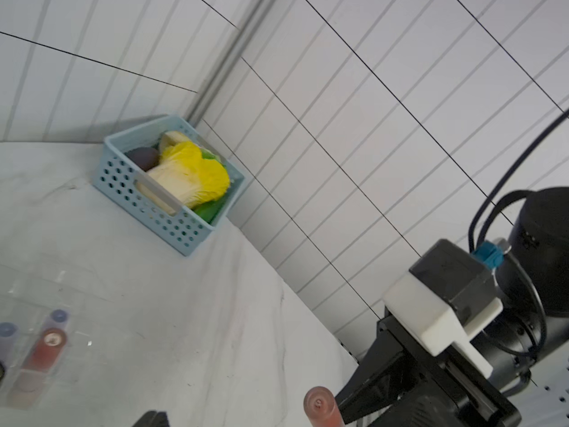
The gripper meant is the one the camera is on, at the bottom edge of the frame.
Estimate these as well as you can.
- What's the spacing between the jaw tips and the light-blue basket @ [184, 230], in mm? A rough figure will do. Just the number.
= 442
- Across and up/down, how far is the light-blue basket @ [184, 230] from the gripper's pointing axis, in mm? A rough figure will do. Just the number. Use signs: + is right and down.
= (-147, 115)
